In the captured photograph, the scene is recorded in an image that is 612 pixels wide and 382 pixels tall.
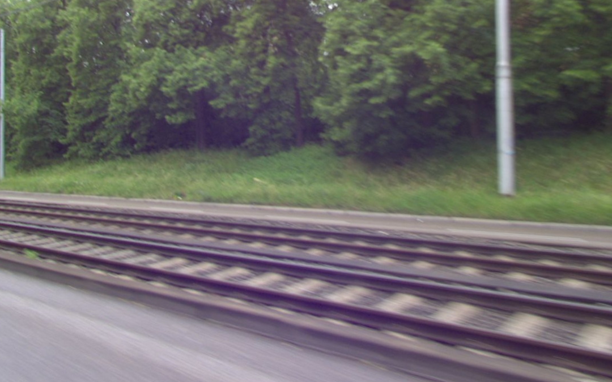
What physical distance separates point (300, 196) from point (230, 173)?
22.8 feet

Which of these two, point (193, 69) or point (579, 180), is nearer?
point (579, 180)

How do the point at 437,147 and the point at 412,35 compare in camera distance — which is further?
the point at 437,147

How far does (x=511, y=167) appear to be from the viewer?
1877 cm

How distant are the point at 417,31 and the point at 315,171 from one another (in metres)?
7.29

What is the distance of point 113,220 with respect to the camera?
15.5m

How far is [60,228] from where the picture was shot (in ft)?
42.5

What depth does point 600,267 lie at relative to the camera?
28.7 ft

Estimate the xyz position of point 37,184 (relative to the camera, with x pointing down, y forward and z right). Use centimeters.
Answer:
(-39, 3424, -1699)

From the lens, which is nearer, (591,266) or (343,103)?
(591,266)

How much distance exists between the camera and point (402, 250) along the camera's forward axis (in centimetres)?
1048

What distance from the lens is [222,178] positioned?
27203 millimetres

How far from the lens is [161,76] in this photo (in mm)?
29490

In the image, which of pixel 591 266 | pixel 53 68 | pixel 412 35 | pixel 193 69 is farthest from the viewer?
pixel 53 68

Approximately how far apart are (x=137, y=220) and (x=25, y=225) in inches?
114

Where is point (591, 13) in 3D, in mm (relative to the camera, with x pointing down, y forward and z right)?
(-5666, 19242, 9273)

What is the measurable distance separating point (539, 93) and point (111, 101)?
24216 mm

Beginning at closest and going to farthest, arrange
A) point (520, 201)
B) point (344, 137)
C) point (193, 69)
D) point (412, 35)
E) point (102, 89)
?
1. point (520, 201)
2. point (412, 35)
3. point (344, 137)
4. point (193, 69)
5. point (102, 89)

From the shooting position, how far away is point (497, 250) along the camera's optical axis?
9813 millimetres

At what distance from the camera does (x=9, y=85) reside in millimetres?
42717

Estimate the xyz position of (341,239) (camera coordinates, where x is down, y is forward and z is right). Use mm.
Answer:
(932, 11464, 680)

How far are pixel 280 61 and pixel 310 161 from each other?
5008 millimetres

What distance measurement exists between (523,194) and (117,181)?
20703mm
